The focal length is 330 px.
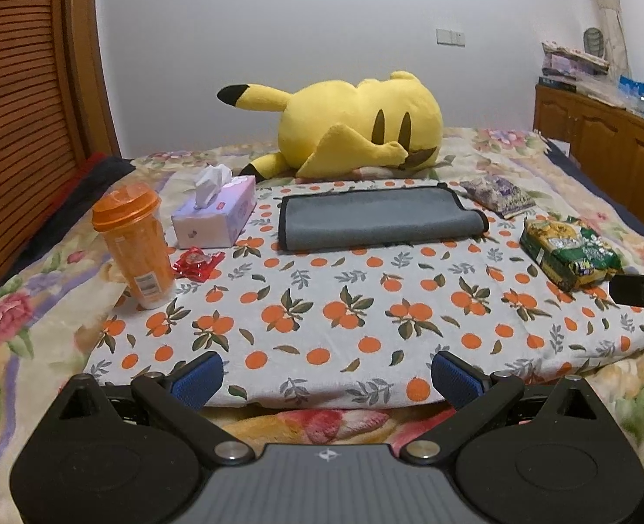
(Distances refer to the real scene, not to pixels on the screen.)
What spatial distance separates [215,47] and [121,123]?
74.6 cm

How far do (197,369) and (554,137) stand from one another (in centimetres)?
208.8

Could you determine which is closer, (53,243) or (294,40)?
(53,243)

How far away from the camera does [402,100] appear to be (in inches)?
25.82

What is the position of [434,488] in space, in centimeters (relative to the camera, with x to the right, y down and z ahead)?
(2.0, 4.0, 4.5)

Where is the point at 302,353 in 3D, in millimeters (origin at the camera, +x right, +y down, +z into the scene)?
(-18, 84, 293)

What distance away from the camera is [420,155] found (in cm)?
69.4

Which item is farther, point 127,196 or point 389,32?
point 389,32

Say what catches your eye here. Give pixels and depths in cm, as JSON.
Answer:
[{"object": "red wrapper", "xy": [195, 262], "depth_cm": 40.9}, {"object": "tissue box", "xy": [215, 212], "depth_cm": 43.6}, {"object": "yellow plush toy", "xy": [361, 125], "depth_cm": 67.1}, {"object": "orange-print cloth", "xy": [370, 308], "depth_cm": 33.8}, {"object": "orange bottle", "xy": [134, 243], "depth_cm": 30.7}]

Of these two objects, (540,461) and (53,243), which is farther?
(53,243)

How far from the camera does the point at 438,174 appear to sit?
28.65 inches

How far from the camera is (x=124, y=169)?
800mm

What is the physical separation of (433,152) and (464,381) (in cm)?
69.9

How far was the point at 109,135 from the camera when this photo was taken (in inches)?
60.36

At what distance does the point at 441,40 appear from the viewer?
1407mm

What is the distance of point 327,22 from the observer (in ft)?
4.499

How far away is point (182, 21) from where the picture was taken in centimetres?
129.9

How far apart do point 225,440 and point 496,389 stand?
76 mm
